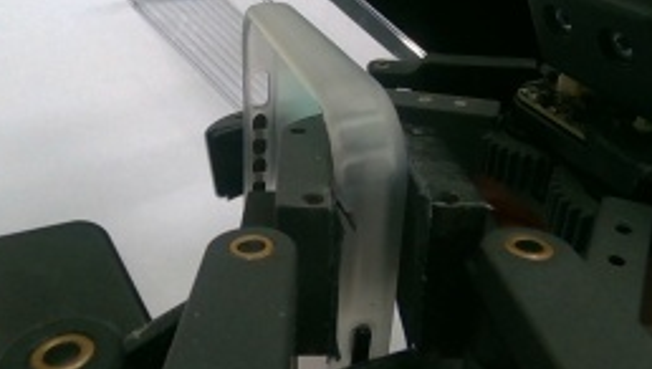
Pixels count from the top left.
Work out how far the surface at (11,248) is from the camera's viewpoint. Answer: Close to 20.4 cm.
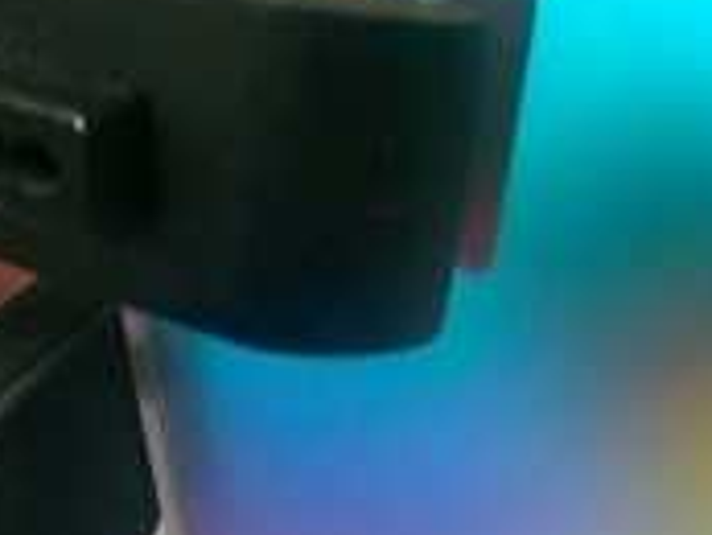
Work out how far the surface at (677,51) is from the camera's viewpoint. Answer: Close to 5.5 cm.
